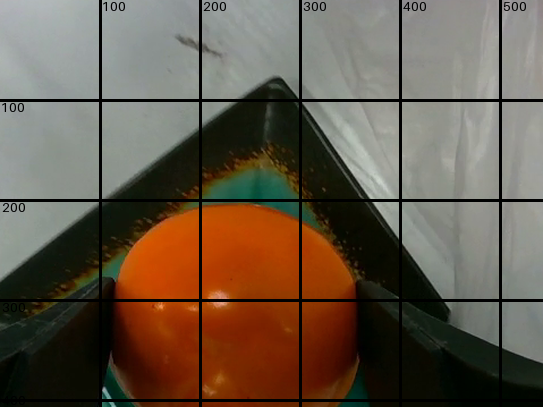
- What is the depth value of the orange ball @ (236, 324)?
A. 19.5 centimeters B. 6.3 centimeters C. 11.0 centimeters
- C. 11.0 centimeters
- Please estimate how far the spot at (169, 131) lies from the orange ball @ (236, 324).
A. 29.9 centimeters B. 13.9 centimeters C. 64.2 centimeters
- B. 13.9 centimeters
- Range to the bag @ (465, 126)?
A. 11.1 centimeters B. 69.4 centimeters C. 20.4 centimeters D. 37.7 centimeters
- C. 20.4 centimeters
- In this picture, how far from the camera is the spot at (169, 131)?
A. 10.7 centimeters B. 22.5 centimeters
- B. 22.5 centimeters
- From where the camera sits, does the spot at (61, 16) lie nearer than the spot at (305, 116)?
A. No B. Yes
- A. No
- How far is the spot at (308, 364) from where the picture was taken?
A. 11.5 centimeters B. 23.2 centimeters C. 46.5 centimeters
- A. 11.5 centimeters
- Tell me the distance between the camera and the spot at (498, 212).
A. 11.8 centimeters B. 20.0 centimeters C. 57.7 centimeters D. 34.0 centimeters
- B. 20.0 centimeters
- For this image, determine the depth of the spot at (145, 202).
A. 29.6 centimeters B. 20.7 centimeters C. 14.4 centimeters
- B. 20.7 centimeters
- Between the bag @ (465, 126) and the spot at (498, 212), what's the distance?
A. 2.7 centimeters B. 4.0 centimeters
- B. 4.0 centimeters
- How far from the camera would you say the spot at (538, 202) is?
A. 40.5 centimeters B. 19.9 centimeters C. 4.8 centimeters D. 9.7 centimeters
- B. 19.9 centimeters
